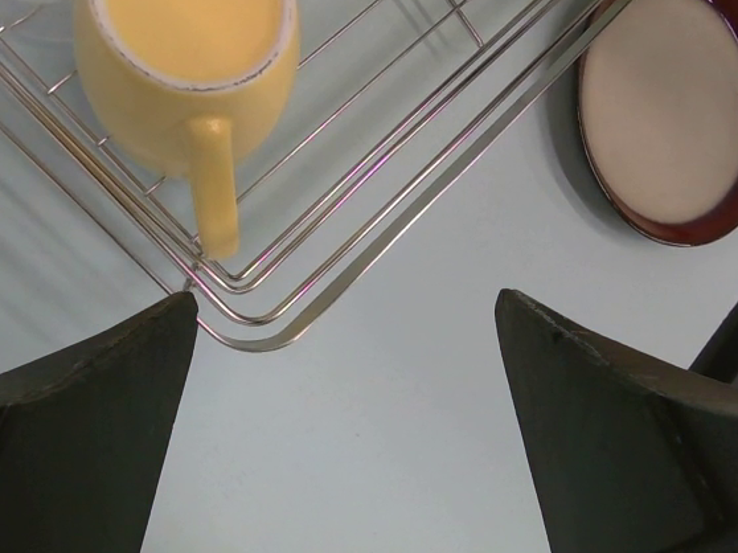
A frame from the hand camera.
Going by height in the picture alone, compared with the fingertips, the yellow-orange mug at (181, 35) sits higher.
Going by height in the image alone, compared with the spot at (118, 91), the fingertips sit lower.
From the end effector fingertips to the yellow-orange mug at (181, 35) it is 0.092 metres.
